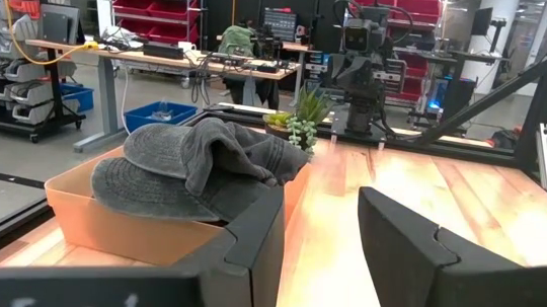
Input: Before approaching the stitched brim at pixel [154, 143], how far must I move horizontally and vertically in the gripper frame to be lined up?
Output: 15.1 centimeters to the left, then 5.4 centimeters down
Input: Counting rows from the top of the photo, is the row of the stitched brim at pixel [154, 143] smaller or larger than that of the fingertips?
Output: Smaller
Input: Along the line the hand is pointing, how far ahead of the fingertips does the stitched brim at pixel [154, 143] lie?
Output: Approx. 21.4 centimeters
